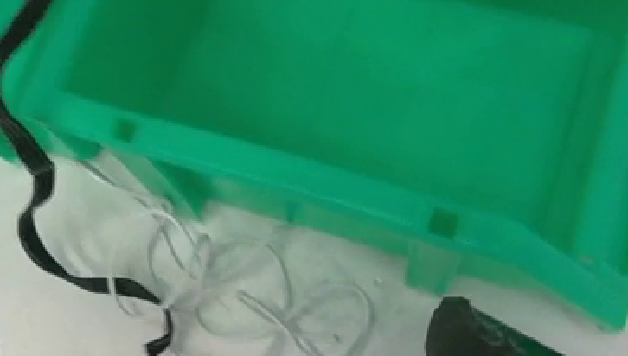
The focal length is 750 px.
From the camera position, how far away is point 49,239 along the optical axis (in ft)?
0.915

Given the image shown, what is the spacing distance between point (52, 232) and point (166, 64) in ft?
0.257

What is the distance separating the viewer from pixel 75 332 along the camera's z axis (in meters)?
0.266

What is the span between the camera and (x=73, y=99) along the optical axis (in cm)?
20.8

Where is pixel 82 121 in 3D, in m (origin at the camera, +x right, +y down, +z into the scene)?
(-0.066, -0.016, 0.205)

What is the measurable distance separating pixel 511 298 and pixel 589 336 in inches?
1.04

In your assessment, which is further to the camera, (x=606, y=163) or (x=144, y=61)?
(x=144, y=61)

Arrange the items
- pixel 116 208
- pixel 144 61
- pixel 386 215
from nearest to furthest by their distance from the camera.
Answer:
pixel 386 215
pixel 144 61
pixel 116 208

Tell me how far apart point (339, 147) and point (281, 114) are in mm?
26

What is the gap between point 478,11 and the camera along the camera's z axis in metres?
0.291

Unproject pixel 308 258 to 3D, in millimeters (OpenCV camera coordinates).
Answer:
(-3, 29, 267)

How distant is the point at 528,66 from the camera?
0.282 meters

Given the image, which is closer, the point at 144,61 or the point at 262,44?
the point at 144,61

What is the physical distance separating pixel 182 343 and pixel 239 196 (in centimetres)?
5.7

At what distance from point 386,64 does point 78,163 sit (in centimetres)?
12.4

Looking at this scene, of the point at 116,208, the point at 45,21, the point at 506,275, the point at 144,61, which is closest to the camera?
the point at 45,21

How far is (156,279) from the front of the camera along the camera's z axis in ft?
0.885

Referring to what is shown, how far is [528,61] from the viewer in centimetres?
28.3

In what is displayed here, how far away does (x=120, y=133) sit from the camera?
20.3 centimetres

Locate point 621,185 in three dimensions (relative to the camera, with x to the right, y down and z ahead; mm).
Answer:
(87, 3, 228)

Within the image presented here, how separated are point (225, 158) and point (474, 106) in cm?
11.6

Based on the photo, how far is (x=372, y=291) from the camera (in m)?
0.262

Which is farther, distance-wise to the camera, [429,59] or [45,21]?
[429,59]
